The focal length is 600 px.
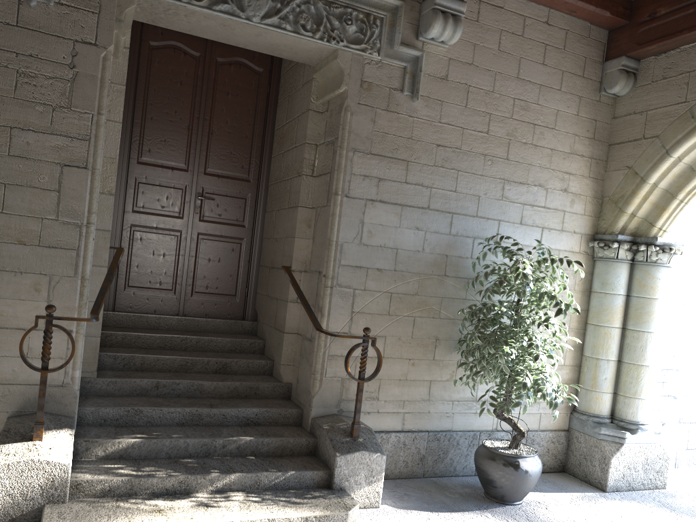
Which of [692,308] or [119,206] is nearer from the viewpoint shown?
[119,206]

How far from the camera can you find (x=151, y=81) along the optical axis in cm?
419

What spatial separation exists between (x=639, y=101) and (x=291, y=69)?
240cm

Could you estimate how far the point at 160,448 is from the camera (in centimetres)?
311

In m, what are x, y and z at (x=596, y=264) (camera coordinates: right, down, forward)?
(1.77, -0.17, 4.28)

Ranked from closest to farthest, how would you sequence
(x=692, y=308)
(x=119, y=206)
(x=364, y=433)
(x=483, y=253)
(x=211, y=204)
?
(x=364, y=433) → (x=483, y=253) → (x=119, y=206) → (x=211, y=204) → (x=692, y=308)

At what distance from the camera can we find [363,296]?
3640 millimetres

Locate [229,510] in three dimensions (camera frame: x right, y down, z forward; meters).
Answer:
(-0.55, 1.03, 2.80)

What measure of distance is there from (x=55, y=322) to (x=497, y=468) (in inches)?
100

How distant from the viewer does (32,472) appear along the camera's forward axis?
103 inches

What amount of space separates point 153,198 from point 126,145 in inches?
15.6

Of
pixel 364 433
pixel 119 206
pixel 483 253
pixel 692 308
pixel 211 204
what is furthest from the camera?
pixel 692 308

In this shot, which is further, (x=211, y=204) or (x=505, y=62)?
(x=211, y=204)

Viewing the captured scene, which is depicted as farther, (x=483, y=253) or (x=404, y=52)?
(x=483, y=253)

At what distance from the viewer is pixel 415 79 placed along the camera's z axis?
143 inches

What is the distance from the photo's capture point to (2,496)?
2.58 metres

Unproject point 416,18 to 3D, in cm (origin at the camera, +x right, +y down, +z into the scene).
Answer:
(42, -163, 363)

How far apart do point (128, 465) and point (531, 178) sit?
9.95ft

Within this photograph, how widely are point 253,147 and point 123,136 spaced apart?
3.00ft

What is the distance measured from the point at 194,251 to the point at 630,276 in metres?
3.11

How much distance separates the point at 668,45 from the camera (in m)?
3.83

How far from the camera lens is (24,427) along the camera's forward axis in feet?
9.06

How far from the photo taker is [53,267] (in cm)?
296
